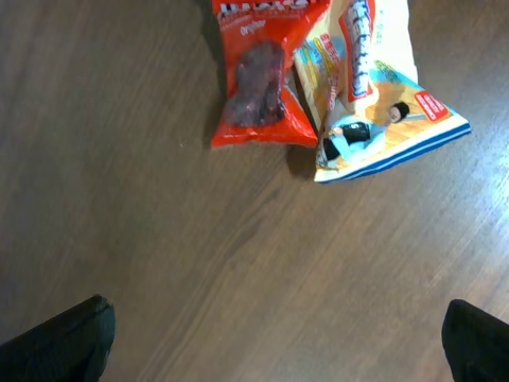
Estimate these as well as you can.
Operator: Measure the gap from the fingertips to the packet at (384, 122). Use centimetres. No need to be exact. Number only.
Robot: 23
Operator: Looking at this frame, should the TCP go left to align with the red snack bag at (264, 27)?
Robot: Yes.
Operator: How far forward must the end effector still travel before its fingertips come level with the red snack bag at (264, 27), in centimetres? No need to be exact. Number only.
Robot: 25
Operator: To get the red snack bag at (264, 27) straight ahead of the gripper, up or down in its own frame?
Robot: up
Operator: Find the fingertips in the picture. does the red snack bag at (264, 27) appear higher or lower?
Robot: Higher.
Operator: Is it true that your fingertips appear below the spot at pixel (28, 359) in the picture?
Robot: No.
